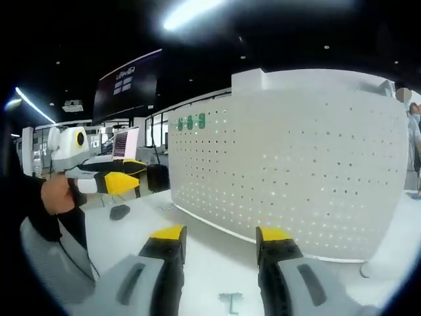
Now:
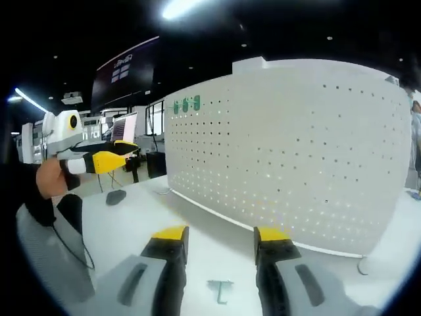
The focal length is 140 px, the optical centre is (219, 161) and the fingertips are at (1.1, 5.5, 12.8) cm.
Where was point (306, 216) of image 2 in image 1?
[309, 230]
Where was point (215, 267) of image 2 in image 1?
[224, 280]
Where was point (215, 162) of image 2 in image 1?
[220, 180]
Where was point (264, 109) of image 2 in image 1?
[268, 129]
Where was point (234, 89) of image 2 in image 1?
[238, 108]
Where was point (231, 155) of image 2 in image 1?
[237, 173]
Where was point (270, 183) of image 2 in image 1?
[274, 200]
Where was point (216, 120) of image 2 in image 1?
[221, 138]
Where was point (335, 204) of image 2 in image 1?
[336, 217]
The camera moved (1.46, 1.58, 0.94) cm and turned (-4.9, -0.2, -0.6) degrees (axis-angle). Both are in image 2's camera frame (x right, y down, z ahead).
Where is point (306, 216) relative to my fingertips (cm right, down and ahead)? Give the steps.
Same point in image 1: (309, 230)
Lens distortion: too large to triangulate
Depth by eye ~ 22.2 cm
Right of the camera ~ 17.5 cm
Down from the camera ~ 10.9 cm
Offset = (right, down, depth) - fingertips = (17.5, 10.9, 22.2) - (1.1, 5.5, 12.8) = (16.4, 5.4, 9.4) cm
Between the fingers? no
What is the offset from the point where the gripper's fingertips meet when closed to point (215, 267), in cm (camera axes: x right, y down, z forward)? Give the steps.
Same point in image 1: (224, 280)
Lens distortion: too large to triangulate
Depth by eye ~ 20.8 cm
Right of the camera ~ -0.7 cm
Down from the camera ~ 19.9 cm
Offset = (right, down, depth) - fingertips = (-0.7, 19.9, 20.8) - (1.1, 5.5, 12.8) = (-1.8, 14.4, 8.0) cm
Between the fingers? no
